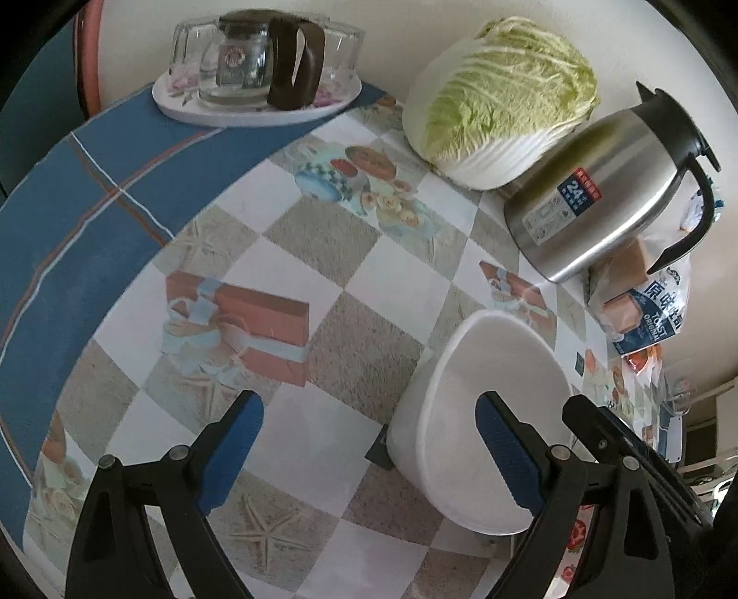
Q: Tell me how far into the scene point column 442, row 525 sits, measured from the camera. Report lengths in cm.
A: 14.3
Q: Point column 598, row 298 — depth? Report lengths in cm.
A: 28.9
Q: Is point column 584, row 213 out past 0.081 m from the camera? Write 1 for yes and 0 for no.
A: 1
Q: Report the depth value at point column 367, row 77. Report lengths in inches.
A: 12.4
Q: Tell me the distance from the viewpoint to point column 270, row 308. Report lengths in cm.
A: 15.9
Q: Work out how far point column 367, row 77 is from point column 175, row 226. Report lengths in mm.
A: 367
